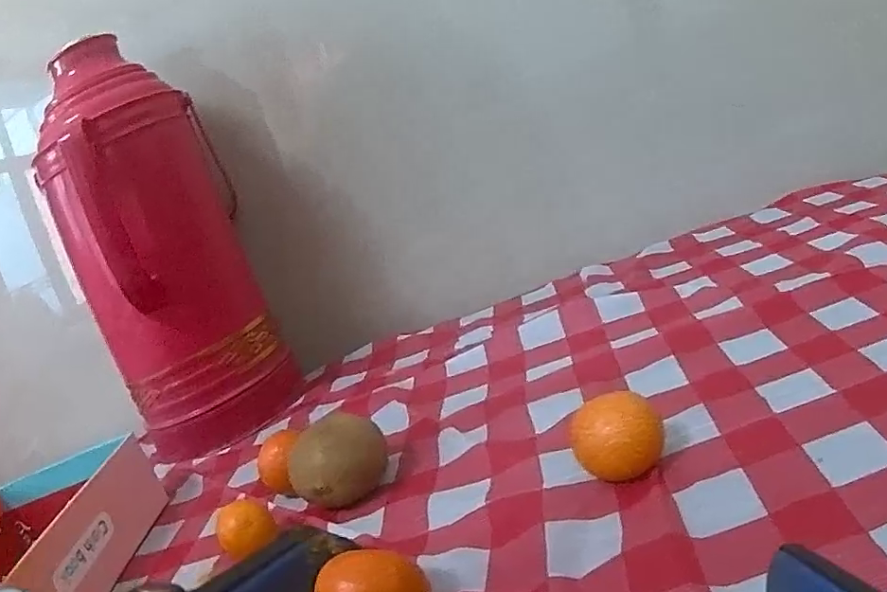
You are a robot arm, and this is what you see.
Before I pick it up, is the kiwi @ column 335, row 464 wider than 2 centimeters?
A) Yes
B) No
A)
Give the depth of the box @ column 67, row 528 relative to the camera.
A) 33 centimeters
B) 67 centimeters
A)
